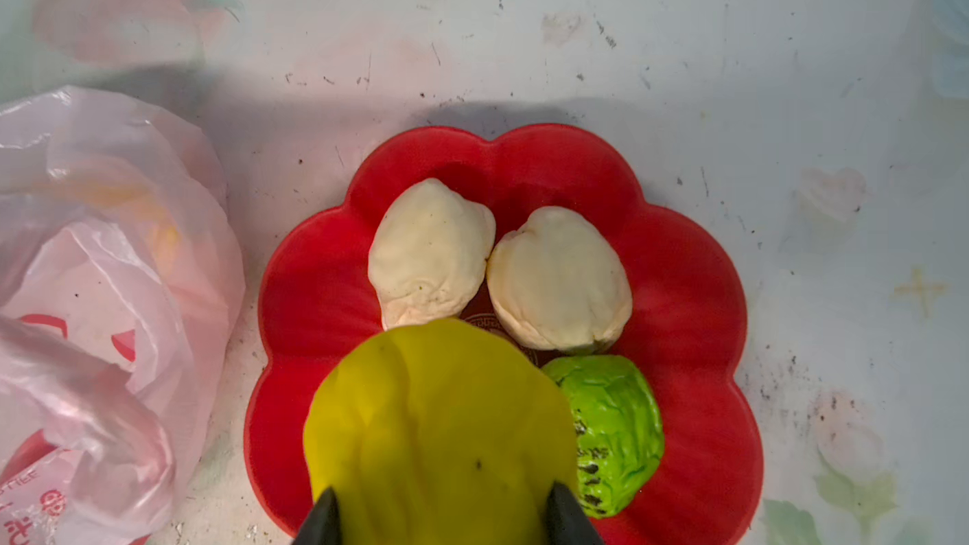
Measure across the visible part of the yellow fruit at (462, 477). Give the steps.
Actual size ≈ 5.2 cm
Opposite edges: (310, 477), (576, 477)
Apparent size = 576 − 310 = 266 px
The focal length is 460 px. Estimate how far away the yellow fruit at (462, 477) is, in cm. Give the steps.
Depth = focal length × actual size ÷ apparent size = 460 × 5.2 ÷ 266 = 9.0 cm
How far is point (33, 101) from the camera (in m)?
0.259
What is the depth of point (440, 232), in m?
0.233
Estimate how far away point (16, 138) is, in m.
0.263
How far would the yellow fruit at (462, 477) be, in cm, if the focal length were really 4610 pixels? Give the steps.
Depth = focal length × actual size ÷ apparent size = 4610 × 5.2 ÷ 266 = 90.1 cm
